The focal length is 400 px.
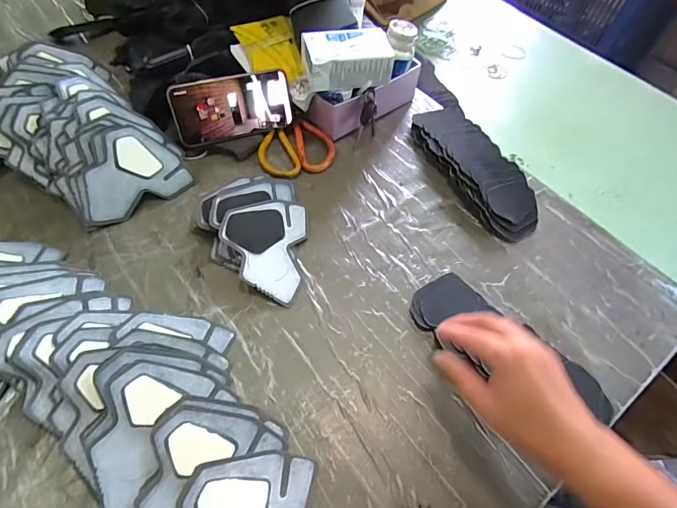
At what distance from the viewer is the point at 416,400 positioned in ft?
1.273

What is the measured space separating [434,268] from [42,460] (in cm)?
42.3

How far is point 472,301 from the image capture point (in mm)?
440

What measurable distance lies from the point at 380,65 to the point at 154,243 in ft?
1.167

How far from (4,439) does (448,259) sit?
0.473m

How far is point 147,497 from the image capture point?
12.77 inches

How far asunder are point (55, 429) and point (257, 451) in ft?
0.586

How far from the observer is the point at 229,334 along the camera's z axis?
0.417m

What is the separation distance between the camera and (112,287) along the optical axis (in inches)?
17.30

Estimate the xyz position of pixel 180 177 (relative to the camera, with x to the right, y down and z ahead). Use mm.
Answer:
(-205, -99, 519)

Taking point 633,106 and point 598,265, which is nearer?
point 598,265

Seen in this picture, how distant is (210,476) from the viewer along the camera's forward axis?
1.083 feet

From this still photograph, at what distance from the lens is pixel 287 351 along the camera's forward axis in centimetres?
40.9

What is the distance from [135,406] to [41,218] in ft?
0.970

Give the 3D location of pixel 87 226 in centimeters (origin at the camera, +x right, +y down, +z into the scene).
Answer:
(-30.1, -3.3, 47.9)

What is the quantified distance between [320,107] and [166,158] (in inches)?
8.48

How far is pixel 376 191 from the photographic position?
53.1 cm

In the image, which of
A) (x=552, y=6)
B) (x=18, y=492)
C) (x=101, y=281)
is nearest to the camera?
(x=18, y=492)

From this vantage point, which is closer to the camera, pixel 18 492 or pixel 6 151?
pixel 18 492

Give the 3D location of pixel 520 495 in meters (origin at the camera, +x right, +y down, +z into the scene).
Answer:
(0.157, 0.208, 0.344)

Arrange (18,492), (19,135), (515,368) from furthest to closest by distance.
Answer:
(19,135) > (18,492) > (515,368)

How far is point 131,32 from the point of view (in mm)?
611

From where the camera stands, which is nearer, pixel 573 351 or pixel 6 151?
pixel 573 351
